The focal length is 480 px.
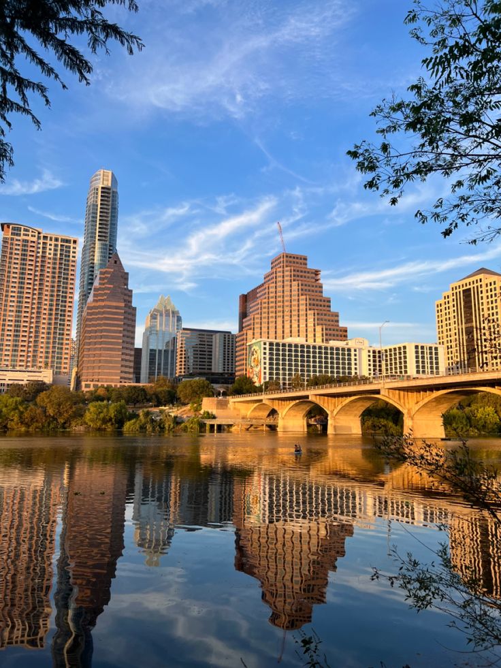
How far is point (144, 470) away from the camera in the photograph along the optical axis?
37438 millimetres

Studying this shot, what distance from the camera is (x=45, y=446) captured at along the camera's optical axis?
60906 mm

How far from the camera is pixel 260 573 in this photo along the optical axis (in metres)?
13.4

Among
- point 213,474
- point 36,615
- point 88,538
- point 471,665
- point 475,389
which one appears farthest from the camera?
point 475,389

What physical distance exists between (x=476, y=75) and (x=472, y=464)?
5.82m

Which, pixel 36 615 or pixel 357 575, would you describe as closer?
pixel 36 615

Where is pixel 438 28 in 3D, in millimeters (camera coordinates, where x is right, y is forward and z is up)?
(2886, 7426, 4693)

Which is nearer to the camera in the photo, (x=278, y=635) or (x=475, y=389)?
(x=278, y=635)

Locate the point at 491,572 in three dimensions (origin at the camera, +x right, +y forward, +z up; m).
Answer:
(6.50, 13.03, -6.43)

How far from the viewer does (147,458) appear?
48062mm

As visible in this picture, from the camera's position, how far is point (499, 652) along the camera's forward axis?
360 inches

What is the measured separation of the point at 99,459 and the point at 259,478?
1885cm

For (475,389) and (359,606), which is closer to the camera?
(359,606)

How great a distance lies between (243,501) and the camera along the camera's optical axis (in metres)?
24.7

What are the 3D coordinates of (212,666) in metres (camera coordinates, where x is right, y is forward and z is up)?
(-0.67, 8.55, -5.88)

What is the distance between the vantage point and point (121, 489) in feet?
90.2

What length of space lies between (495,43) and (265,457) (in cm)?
4912

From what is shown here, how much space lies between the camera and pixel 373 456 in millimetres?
54906

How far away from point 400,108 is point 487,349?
4.21 meters

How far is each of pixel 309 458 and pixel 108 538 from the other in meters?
37.3

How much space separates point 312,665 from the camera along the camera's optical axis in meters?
7.36

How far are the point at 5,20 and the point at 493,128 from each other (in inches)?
351

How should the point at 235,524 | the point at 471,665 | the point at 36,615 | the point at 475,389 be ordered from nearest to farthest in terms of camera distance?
the point at 471,665, the point at 36,615, the point at 235,524, the point at 475,389
